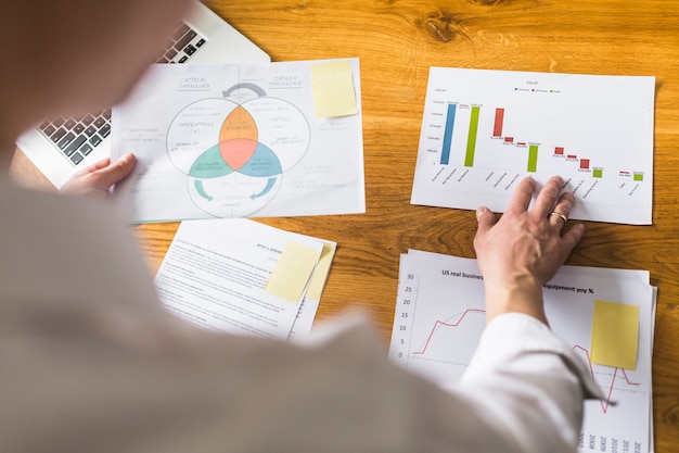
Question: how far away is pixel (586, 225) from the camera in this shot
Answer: Close to 128.3cm.

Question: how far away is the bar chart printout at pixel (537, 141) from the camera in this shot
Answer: Close to 132.8cm.

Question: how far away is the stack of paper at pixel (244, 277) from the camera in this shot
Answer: Close to 131.6cm.

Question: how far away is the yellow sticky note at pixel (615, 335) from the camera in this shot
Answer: Close to 122.7cm.

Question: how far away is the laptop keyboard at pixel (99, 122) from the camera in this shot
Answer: Close to 142.5cm.

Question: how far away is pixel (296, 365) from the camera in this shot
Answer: Close to 80.7cm.

